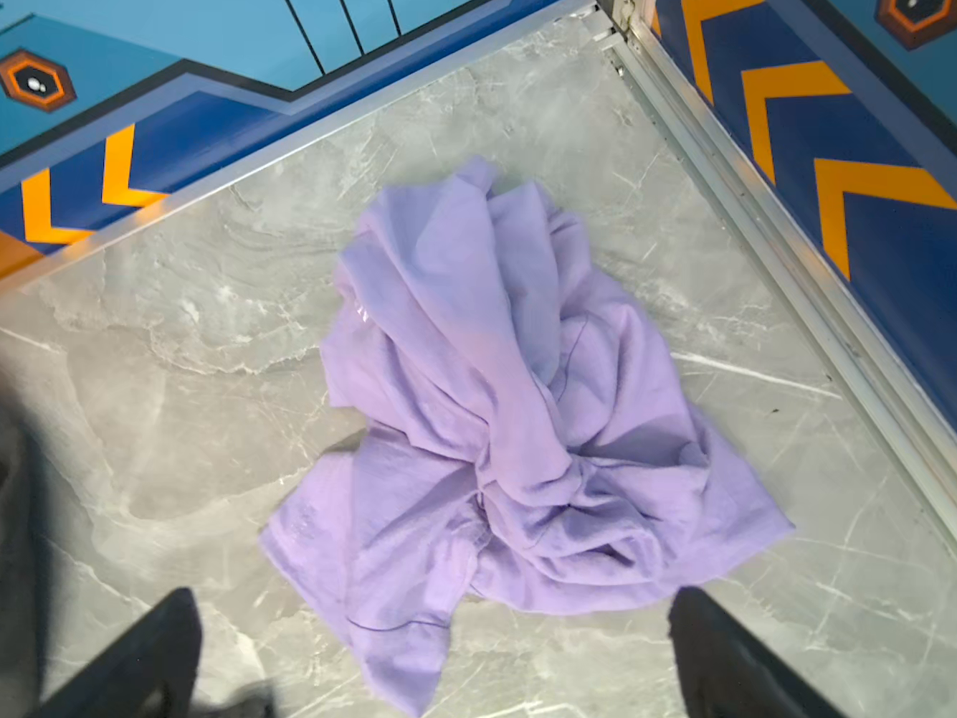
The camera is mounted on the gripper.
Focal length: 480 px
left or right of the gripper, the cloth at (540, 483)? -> It's right for the cloth at (540, 483).
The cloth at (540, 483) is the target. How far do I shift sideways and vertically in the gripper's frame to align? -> Shift 5cm to the right and 7cm down.
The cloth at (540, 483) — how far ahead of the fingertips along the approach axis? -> Something like 11cm.
